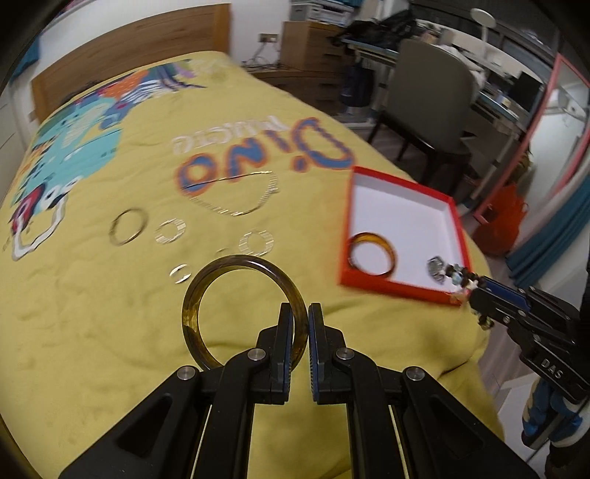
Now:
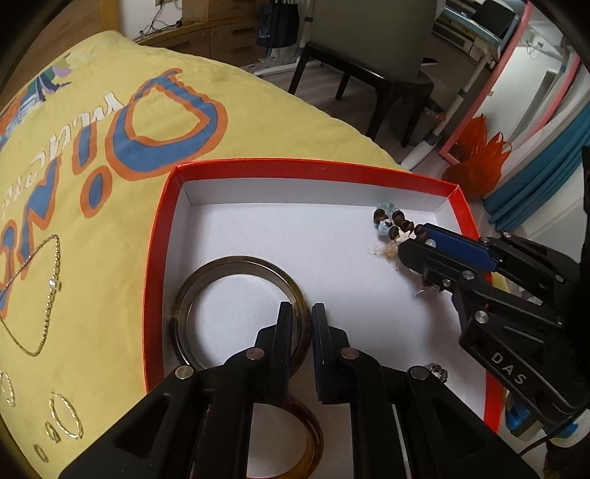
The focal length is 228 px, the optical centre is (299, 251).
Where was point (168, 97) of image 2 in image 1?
[321, 136]
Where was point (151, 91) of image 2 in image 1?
[308, 128]
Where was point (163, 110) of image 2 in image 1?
[323, 142]
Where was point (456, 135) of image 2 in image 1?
[489, 199]
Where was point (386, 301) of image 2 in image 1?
[418, 230]
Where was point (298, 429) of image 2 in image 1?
[387, 258]
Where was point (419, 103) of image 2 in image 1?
[459, 171]
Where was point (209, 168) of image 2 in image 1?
[365, 172]
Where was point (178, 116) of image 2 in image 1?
[331, 148]
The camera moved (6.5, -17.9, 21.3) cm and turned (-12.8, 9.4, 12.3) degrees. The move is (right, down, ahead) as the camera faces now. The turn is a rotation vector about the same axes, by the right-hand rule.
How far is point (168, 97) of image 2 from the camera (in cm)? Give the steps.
Match in image 1: (321, 136)
Lens distortion: too large to triangulate
Depth by eye ≈ 19.0 cm
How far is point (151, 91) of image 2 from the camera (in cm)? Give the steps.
Match in image 1: (308, 128)
Lens distortion: too large to triangulate
Depth by eye ≈ 19.3 cm
